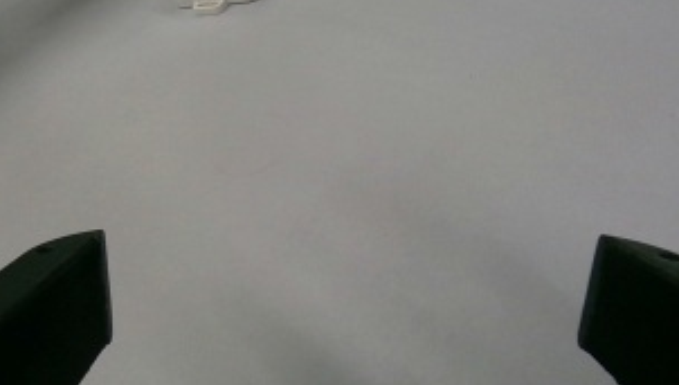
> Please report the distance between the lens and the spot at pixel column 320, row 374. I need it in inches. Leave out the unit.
6.0
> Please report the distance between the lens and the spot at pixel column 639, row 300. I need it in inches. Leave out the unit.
3.2
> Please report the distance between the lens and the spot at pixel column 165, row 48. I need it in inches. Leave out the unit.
11.6
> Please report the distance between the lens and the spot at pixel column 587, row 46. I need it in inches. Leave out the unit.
8.4
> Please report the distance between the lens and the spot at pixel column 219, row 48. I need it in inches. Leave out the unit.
11.0
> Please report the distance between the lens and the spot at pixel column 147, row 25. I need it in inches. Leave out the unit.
12.5
